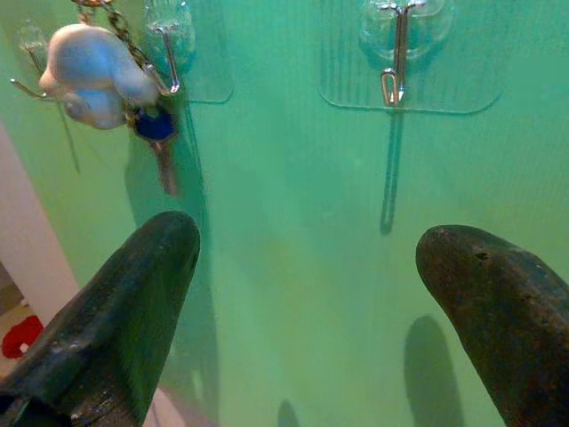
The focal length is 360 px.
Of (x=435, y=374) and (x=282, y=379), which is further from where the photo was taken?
(x=282, y=379)

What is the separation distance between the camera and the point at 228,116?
15.6cm

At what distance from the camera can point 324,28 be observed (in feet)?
0.39

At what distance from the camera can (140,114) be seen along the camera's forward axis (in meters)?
0.16

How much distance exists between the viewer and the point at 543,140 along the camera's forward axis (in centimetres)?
9.9

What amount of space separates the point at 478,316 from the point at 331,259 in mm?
86

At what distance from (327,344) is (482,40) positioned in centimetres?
14.9

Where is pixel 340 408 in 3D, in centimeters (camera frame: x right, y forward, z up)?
(3.2, 20.6, -11.6)

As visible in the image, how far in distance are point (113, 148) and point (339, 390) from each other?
19.0cm

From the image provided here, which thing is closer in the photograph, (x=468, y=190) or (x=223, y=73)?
(x=468, y=190)

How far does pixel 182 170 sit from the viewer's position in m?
0.18

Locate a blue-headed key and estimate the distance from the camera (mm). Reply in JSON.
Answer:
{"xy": [158, 133], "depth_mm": 164}

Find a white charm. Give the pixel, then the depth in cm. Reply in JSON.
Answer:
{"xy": [93, 75], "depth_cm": 13.4}

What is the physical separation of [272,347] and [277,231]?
0.281 feet

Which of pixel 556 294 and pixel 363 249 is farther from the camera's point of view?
pixel 363 249

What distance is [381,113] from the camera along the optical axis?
12.0cm

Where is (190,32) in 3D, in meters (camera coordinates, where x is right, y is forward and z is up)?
(-0.038, 0.146, 0.072)

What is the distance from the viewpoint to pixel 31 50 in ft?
0.68

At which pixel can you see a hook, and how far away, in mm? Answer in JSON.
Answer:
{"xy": [170, 53], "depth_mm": 151}

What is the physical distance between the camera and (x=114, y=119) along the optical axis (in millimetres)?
149
